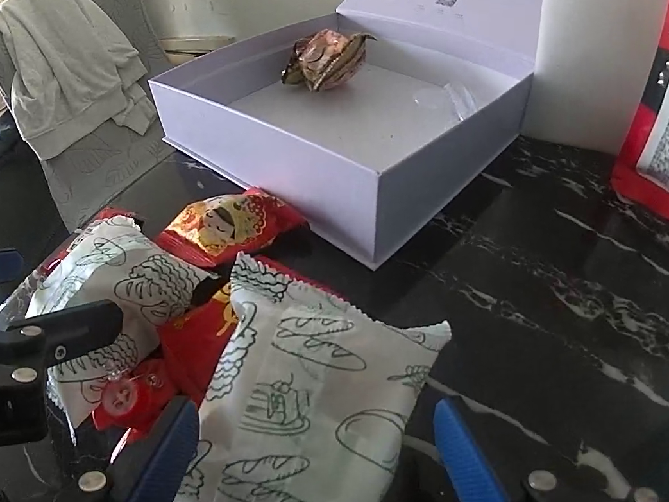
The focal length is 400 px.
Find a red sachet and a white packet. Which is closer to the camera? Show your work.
Red sachet: pixel (221, 228), depth ≈ 19.3 cm
White packet: pixel (313, 389), depth ≈ 11.6 cm
Depths: 11.6 < 19.3
Closer to the camera: white packet
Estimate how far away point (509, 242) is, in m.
0.207
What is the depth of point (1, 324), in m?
0.199
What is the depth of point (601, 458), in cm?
12.9
